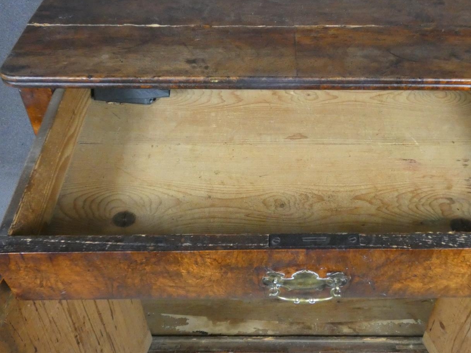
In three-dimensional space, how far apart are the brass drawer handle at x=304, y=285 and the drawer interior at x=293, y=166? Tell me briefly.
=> About 0.191 metres.
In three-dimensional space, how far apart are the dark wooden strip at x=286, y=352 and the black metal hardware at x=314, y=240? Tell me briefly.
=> About 0.578 metres.
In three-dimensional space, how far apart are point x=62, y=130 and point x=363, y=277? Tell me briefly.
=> About 0.436 metres.
